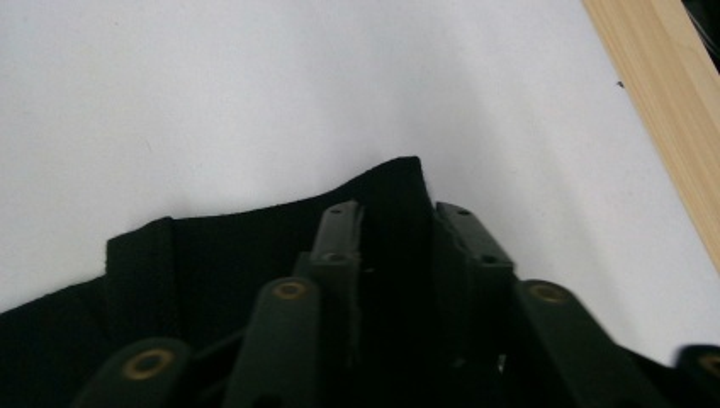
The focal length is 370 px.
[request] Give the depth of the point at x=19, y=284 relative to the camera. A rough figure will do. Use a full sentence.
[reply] The distance from the camera to the point at x=19, y=284 is 10 centimeters.
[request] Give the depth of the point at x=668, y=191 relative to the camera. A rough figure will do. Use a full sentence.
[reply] The distance from the camera to the point at x=668, y=191 is 15 centimeters.
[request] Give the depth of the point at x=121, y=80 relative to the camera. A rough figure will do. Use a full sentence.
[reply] The distance from the camera to the point at x=121, y=80 is 11 centimeters.
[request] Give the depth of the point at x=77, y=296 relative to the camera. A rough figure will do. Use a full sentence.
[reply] The distance from the camera to the point at x=77, y=296 is 10 centimeters.
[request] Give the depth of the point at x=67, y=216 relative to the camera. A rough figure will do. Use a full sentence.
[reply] The distance from the camera to the point at x=67, y=216 is 10 centimeters.
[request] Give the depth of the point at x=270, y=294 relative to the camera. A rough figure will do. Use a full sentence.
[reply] The distance from the camera to the point at x=270, y=294 is 7 centimeters.
